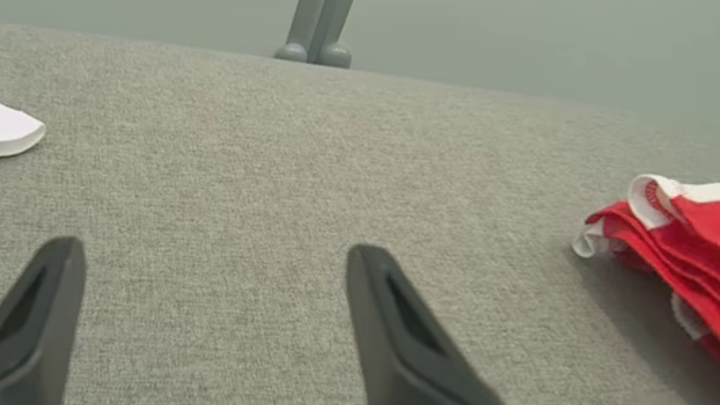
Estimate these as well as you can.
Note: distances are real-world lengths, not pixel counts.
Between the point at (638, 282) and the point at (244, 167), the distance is 18.5 cm.
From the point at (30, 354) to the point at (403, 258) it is 22.0 cm.
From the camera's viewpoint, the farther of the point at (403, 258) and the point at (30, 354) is the point at (403, 258).
